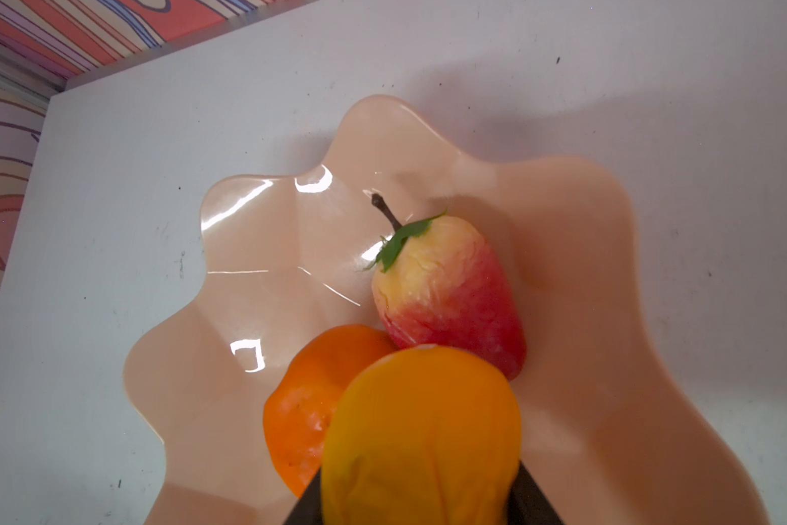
If we only count the gripper's forward direction, how far is the smaller orange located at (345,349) from the fingertips?
a: 5.7 cm
b: 3.1 cm
=> a
sideways and vertical correction to aim the gripper at the fruit bowl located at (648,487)?
a: left 7.2 cm, then down 1.4 cm
b: right 7.2 cm, then down 1.4 cm
=> b
how far away is the fruit bowl from the camera in this shot
a: 20.3 cm
b: 10.4 cm
=> b
Which way is the smaller orange from the gripper, left or right?
a: left
b: right
=> a
